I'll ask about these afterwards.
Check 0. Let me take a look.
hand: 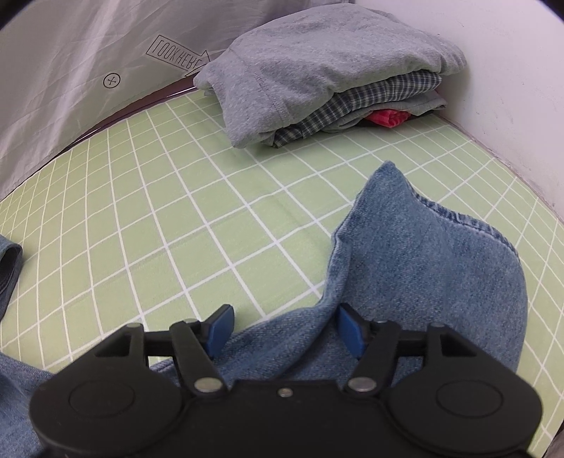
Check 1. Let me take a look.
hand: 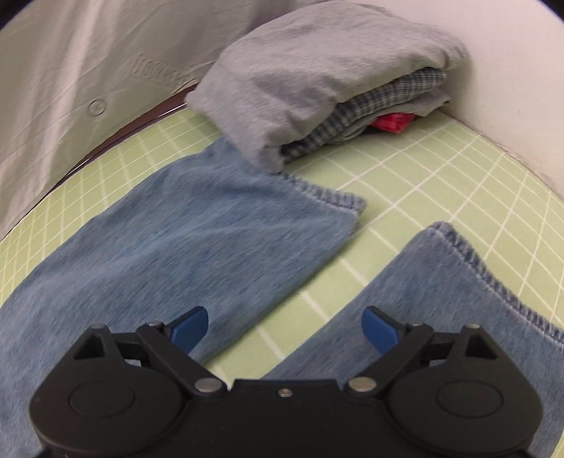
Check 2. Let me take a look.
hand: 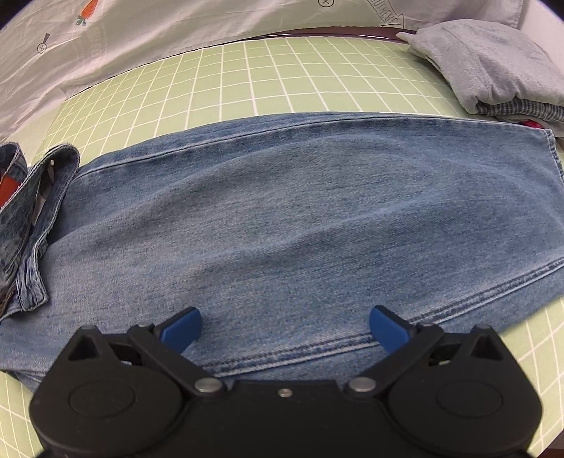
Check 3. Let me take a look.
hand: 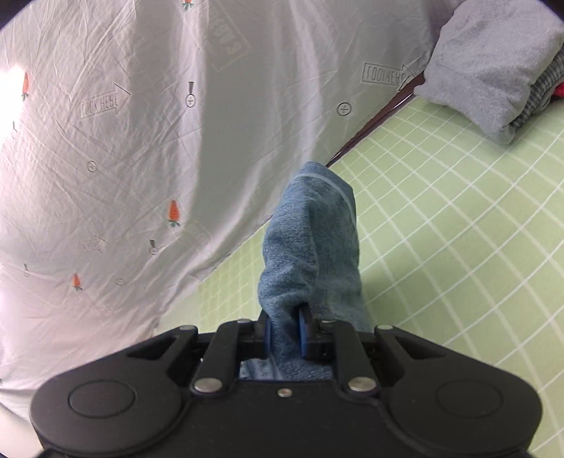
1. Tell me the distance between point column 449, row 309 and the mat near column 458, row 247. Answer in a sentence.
Measured point to point, point column 449, row 309 and the mat near column 458, row 247 are 2.8 inches apart.
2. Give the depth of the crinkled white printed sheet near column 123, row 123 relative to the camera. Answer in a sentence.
Measured from the camera, the crinkled white printed sheet near column 123, row 123 is 16.7 inches away.
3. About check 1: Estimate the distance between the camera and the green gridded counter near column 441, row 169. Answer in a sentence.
Relative to the camera, the green gridded counter near column 441, row 169 sits at a depth of 9.6 inches.
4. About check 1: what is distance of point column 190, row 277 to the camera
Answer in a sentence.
Point column 190, row 277 is at a depth of 6.8 inches.
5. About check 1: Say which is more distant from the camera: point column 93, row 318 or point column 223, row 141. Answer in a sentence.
Comparing point column 223, row 141 and point column 93, row 318, the more distant object is point column 223, row 141.
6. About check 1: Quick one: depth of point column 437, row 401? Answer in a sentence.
Point column 437, row 401 has a depth from the camera of 1.7 inches.
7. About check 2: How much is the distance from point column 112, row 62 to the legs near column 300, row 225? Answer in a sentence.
Measured point to point, point column 112, row 62 and the legs near column 300, row 225 are 19.8 inches apart.
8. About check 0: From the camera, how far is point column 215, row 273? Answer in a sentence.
Point column 215, row 273 lies at roughly 7.1 inches from the camera.
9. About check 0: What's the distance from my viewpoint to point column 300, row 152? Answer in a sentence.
The camera sees point column 300, row 152 at a depth of 10.5 inches.
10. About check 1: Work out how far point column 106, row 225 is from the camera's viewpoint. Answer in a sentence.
The image puts point column 106, row 225 at a depth of 8.2 inches.
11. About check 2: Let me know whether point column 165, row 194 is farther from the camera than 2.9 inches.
Yes.
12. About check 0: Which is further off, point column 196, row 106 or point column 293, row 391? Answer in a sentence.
When point column 196, row 106 and point column 293, row 391 are compared by camera distance, the farther is point column 196, row 106.
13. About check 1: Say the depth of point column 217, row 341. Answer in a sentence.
In camera coordinates, point column 217, row 341 has a depth of 6.0 inches.
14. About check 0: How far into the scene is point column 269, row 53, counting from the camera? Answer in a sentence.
The range from the camera to point column 269, row 53 is 8.6 inches.
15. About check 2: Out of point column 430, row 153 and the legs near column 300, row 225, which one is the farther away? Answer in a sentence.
In terms of distance to the camera, between point column 430, row 153 and the legs near column 300, row 225 the larger belongs to point column 430, row 153.
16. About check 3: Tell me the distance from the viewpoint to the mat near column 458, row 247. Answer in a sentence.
The distance from the camera to the mat near column 458, row 247 comes out to 9.3 inches.
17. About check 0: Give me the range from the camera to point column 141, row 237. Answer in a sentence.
The depth of point column 141, row 237 is 7.9 inches.
